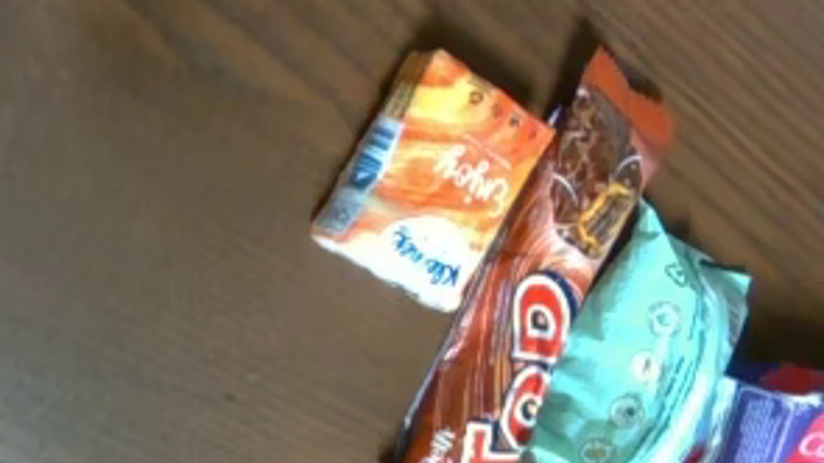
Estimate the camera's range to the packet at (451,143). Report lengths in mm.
294 millimeters

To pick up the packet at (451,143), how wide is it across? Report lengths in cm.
5 centimeters

